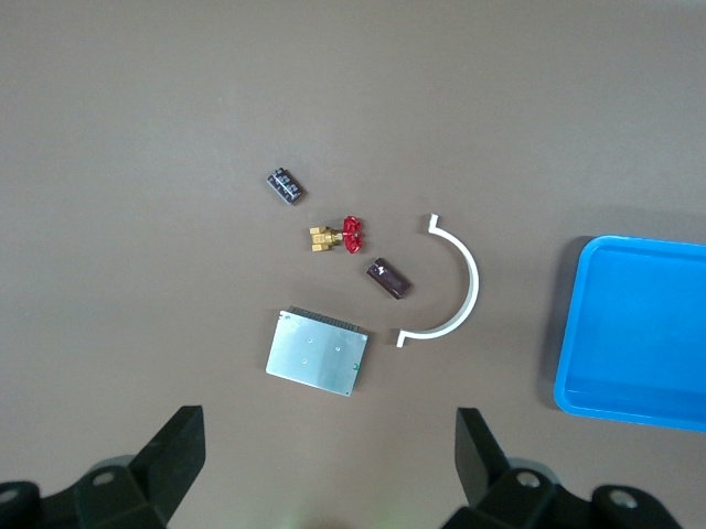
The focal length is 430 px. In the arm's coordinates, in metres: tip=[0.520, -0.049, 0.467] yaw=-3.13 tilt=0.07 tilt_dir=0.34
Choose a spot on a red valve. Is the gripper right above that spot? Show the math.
Red valve: at (351, 225)
Spot straight below the gripper: (369, 277)
Gap right in the picture ≈ -0.023 m
Gap up in the picture ≈ 0.075 m
Picture right, in the arm's axes = (cos(yaw), sin(yaw)) = (cos(-3.13), sin(-3.13)) = (-1.000, -0.012)
Picture up, in the arm's axes = (-sin(yaw), cos(yaw)) = (0.012, -1.000)
Move = gap right * picture right + gap up * picture up = -0.023 * (-1.000, -0.012) + 0.075 * (0.012, -1.000) = (0.024, -0.075) m
Goal = tip + move = (0.520, -0.049) + (0.024, -0.075) = (0.544, -0.124) m
Distance to move = sqrt(0.024^2 + (-0.075)^2) = 0.079 m
Lined up (within 0.02 m)? 0.079 >= 0.02, so no
